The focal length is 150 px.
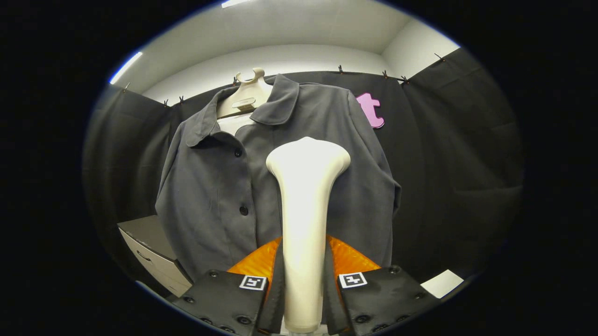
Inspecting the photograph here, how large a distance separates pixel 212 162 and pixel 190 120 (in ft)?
0.574

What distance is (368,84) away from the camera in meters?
0.898

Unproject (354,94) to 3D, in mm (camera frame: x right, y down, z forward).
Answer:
(364, -635, 890)

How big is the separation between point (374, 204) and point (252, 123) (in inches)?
9.58

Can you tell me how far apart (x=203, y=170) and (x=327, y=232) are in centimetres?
24.4

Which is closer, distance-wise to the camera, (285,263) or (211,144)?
(285,263)

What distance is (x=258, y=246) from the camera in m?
0.208

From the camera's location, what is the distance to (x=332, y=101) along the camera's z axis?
24.5 cm

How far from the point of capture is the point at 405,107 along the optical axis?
0.854 meters

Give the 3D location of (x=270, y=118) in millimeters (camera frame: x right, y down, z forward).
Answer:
(-51, -104, 231)

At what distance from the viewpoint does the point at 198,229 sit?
0.221 meters

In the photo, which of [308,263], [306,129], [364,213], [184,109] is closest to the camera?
[308,263]

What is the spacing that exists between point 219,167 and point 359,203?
23.2 cm

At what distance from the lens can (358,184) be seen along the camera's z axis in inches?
8.18

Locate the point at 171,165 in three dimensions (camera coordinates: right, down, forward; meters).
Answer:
(-0.284, -0.020, 0.240)

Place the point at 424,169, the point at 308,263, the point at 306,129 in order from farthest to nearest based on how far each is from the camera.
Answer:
the point at 424,169, the point at 306,129, the point at 308,263

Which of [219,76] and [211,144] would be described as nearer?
[211,144]

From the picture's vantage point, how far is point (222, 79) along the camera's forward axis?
960 millimetres

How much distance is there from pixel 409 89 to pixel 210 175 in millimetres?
1451

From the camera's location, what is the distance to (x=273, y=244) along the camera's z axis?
119mm

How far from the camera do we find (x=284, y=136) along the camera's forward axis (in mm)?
239

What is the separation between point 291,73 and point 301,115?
98.3cm
